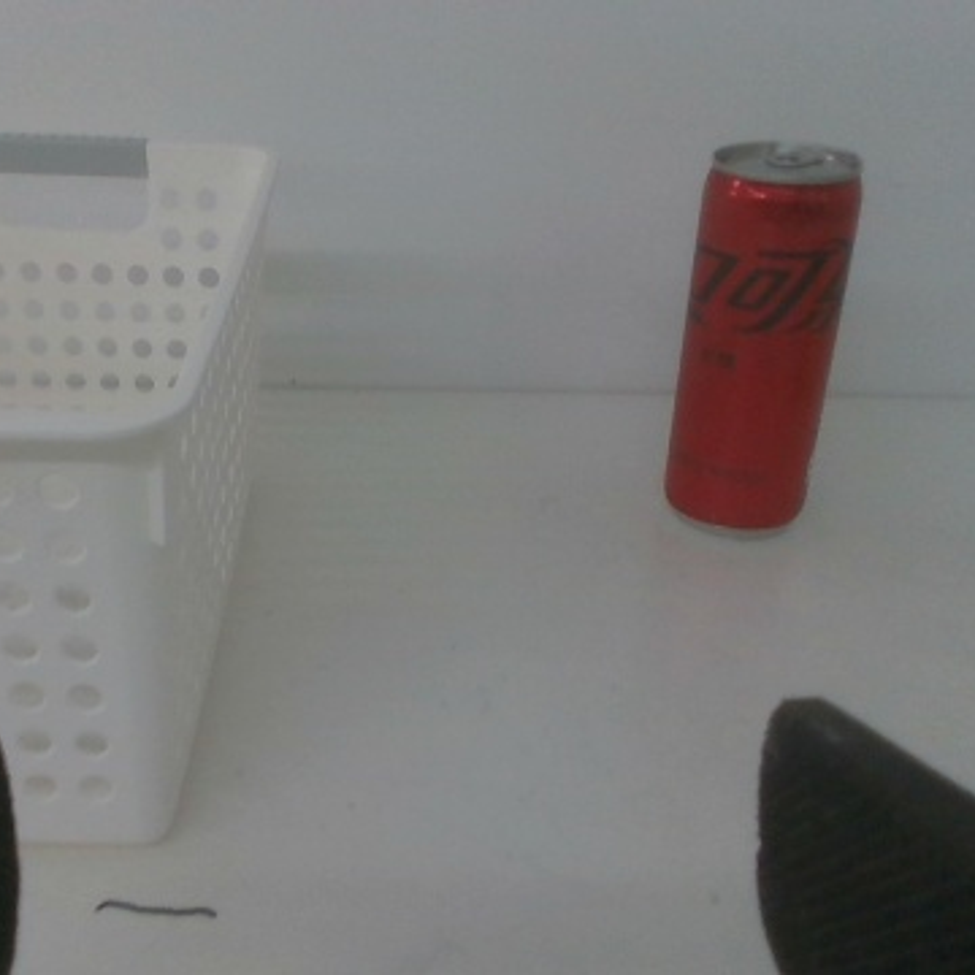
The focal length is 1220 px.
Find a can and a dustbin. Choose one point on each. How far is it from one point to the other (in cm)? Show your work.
Can: pixel (767, 337), depth ~ 45.5 cm
Dustbin: pixel (158, 515), depth ~ 28.6 cm
Difference in the image plane ~ 20.8 cm
Depth difference = 45.5 - 28.6 = 16.9 cm
Total distance = sqrt(difference in the image plane**2 + depth difference**2) = sqrt(20.8**2 + 16.9**2) = 26.8 cm
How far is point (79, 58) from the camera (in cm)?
56.1
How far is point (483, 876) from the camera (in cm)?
34.3
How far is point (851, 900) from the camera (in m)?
0.100
